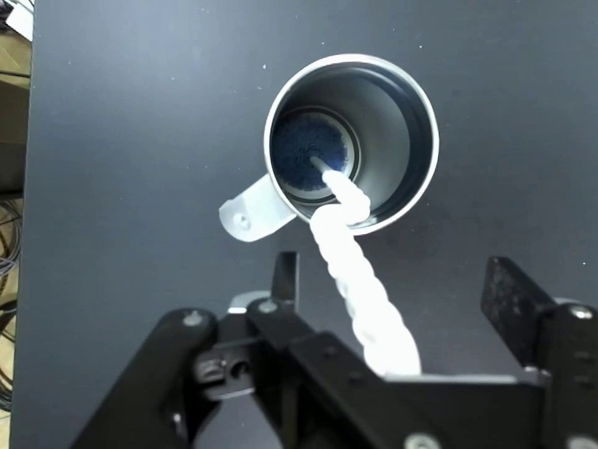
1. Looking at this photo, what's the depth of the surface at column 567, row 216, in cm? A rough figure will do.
47 centimeters
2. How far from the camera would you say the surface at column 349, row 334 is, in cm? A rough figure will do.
47 centimeters
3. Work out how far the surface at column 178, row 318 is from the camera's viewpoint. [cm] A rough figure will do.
11 centimeters
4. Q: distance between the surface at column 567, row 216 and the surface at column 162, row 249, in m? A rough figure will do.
0.41 meters
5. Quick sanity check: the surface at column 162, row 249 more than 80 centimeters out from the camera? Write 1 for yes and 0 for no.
0
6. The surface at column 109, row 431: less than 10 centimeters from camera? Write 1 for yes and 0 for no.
1
